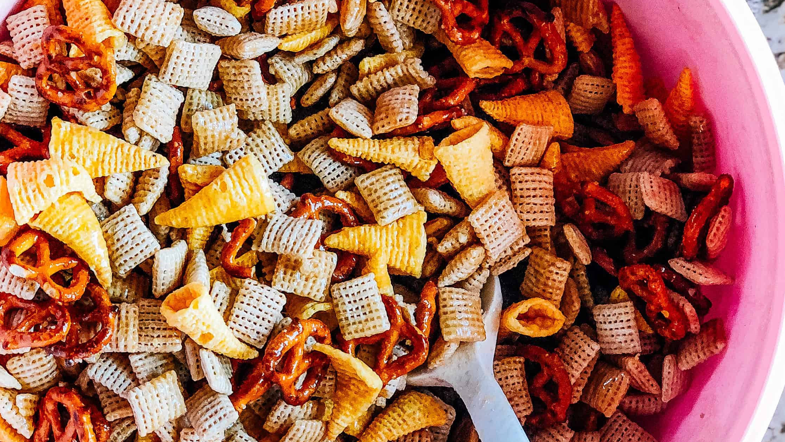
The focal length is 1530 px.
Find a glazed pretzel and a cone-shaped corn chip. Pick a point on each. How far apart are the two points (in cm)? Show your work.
Glazed pretzel: pixel (66, 431), depth: about 47.2 cm
Cone-shaped corn chip: pixel (225, 198), depth: about 46.3 cm
Difference in the image plane: about 8.7 cm
Depth difference = 47.2 - 46.3 = 0.9 cm
Straight-line distance = sqrt(difference in the image plane^2 + depth difference^2) = sqrt(8.7^2 + 0.9^2) = 8.7 cm
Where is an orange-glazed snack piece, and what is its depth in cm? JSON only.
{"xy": [625, 63], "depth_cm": 49.5}
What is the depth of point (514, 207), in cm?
48.8
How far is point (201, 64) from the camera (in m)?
0.48
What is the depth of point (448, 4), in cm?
48.4
